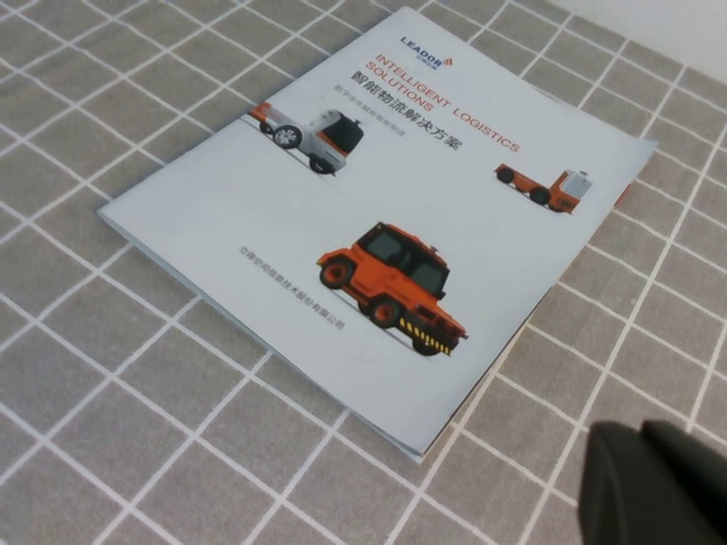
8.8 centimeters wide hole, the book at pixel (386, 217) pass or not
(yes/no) no
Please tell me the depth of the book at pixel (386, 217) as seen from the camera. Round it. 41 centimeters
